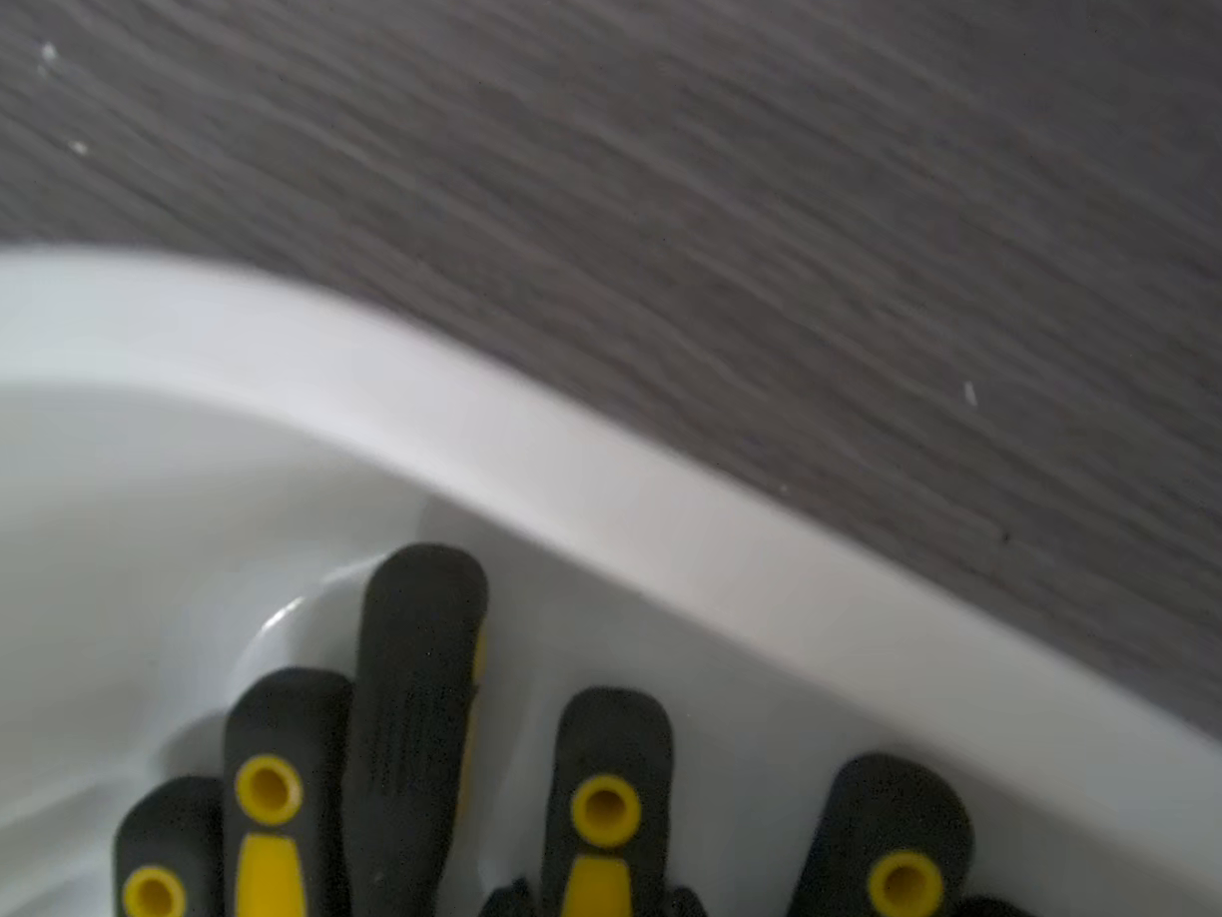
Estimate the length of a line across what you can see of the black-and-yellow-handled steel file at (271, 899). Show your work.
Actual span ≈ 1.5 cm
Edge pixels: (227, 900), (346, 899)
Span in pixels = √((346 - 227)² + (900 - 899)²) = 119 px
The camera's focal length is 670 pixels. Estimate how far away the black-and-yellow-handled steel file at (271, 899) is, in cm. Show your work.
Distance = focal length × actual span / span in pixels = 670 × 1.5 / 119 = 8.4 cm
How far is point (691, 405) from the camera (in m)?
0.091
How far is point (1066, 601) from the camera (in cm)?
9.0
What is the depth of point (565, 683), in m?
0.094
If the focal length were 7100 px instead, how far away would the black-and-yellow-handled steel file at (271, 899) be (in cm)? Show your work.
Distance = focal length × actual span / span in pixels = 7100 × 1.5 / 119 = 89.5 cm
